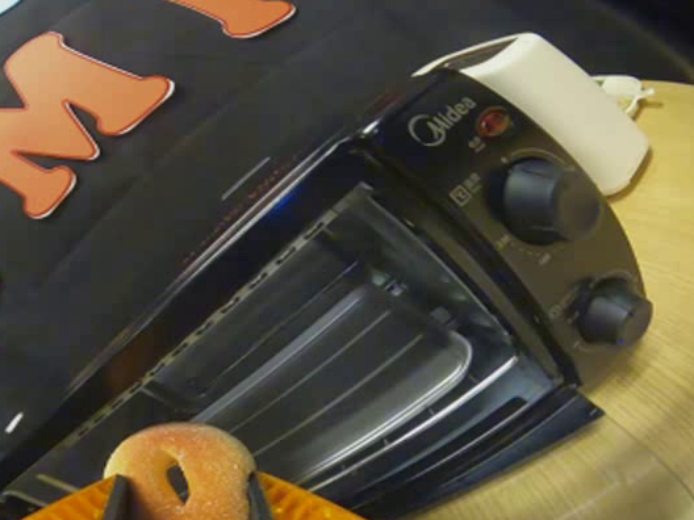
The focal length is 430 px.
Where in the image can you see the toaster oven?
(384, 301)

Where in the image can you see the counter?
(688, 419)

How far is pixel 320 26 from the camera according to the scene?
0.595 meters

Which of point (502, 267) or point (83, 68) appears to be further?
point (83, 68)

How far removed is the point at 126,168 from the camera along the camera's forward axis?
1.920ft

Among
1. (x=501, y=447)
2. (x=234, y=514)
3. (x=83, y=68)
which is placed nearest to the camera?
(x=234, y=514)

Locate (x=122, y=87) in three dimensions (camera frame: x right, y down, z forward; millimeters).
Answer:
(-300, -316, 540)

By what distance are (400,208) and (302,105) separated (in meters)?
0.568

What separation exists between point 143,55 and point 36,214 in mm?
347

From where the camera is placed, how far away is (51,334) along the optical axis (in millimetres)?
644

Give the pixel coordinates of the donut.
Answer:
(182, 494)

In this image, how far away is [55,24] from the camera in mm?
466

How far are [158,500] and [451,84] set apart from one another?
17.0 cm

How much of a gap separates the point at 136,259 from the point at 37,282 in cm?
19.2

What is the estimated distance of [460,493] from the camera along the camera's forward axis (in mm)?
181

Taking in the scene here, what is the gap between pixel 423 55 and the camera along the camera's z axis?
2.152ft

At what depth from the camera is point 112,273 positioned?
0.639 metres

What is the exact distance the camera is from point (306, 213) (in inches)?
5.00

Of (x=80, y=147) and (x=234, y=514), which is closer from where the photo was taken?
(x=234, y=514)

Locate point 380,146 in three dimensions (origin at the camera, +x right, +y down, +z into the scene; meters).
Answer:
(0.011, -0.035, 0.115)
